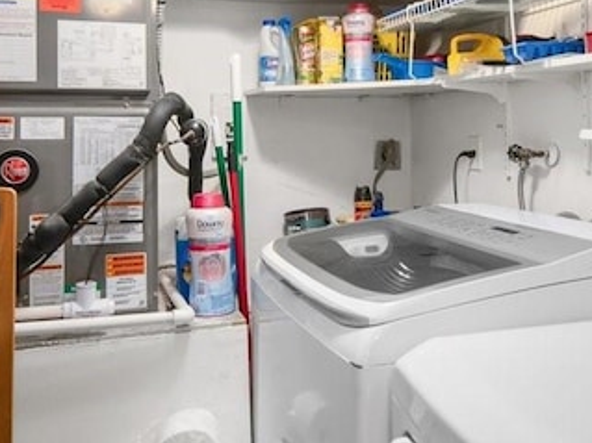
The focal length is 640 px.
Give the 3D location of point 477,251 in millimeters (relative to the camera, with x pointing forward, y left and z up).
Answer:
(1511, -432, -68)

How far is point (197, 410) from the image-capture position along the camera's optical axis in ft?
6.59

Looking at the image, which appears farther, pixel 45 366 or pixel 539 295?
pixel 45 366

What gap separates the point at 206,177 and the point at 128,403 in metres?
0.96

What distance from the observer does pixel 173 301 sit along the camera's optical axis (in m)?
2.17

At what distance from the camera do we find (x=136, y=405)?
199 cm

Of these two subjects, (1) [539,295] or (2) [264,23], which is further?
(2) [264,23]

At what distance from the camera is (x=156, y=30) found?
1.98m

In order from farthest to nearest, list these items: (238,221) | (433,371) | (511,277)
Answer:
(238,221), (511,277), (433,371)

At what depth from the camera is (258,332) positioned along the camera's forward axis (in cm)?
190

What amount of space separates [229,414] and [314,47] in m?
1.35

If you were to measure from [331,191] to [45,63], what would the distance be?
4.63 feet

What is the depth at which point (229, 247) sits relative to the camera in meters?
2.09

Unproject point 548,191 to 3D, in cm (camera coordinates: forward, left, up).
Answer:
(208, -83, 10)

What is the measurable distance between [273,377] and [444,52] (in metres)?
1.40

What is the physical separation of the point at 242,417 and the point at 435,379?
1200mm

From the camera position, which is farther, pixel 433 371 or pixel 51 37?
pixel 51 37

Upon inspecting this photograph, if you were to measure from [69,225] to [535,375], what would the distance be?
1.32 meters

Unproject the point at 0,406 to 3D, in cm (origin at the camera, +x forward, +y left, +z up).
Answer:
(161, 71, -44)

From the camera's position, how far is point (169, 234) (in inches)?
105

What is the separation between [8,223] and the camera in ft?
5.16

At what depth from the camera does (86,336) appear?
1.93 metres

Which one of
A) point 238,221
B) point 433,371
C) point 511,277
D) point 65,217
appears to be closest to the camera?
point 433,371
